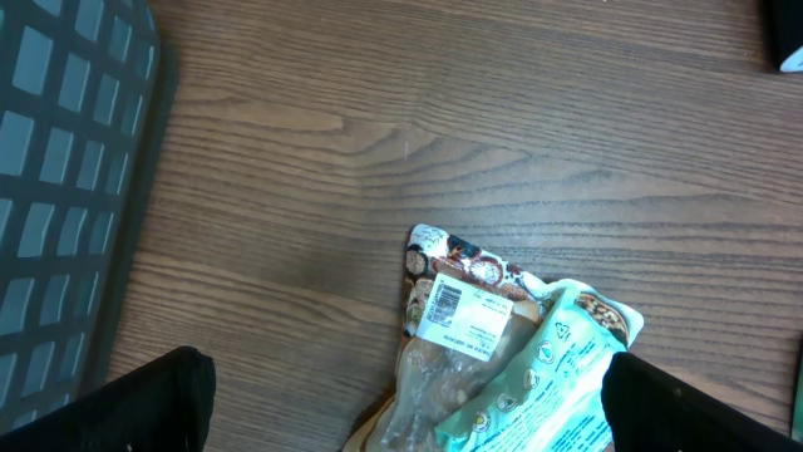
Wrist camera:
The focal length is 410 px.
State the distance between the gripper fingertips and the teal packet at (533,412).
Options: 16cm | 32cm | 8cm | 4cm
16cm
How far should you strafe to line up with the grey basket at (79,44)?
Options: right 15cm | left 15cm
left 15cm
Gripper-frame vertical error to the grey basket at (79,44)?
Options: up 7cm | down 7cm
up 7cm
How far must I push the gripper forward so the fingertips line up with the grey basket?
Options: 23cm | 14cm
14cm
